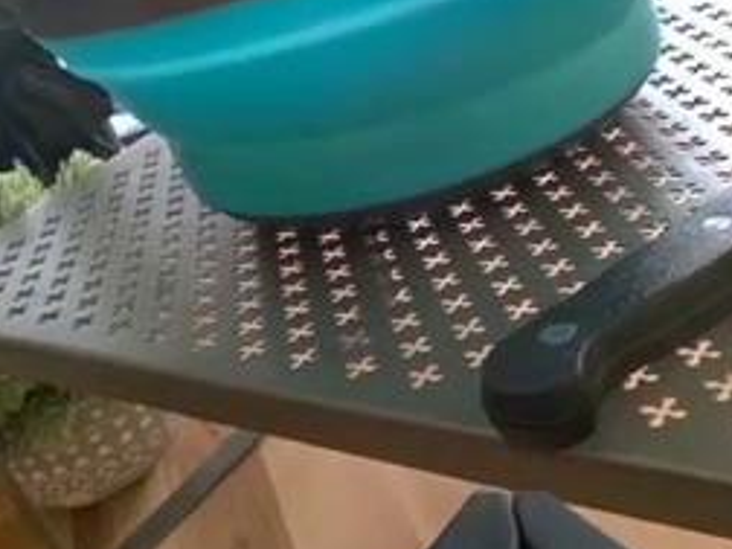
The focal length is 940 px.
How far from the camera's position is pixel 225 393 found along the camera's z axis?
0.664ft

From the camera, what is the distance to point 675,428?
0.142 m

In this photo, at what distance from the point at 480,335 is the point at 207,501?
0.800ft

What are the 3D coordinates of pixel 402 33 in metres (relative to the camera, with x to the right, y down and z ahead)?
(0.008, -0.047, 0.190)

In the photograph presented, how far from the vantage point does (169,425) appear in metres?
0.422

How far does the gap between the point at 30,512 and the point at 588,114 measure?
246mm

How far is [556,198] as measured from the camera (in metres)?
0.224

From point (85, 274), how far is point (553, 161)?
13.7cm

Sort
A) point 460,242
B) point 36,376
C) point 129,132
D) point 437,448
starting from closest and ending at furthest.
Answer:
point 437,448 < point 460,242 < point 36,376 < point 129,132

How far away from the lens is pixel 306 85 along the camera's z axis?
199mm

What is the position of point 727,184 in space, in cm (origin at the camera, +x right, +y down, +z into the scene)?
(7.9, -1.9, 20.3)

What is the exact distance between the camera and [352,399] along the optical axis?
0.590ft

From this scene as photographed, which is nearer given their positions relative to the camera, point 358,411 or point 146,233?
point 358,411

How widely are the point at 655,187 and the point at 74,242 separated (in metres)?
0.181

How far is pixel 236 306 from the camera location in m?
0.230

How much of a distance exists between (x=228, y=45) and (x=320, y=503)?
0.729ft

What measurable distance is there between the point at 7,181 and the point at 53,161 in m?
0.304

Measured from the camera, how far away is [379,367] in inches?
7.36

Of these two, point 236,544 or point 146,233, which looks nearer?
point 146,233

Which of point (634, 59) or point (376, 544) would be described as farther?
point (376, 544)

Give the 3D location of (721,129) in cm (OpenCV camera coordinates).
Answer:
(8.7, -3.5, 22.8)

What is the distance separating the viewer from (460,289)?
0.203 metres

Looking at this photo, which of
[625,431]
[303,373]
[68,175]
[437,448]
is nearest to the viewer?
[625,431]
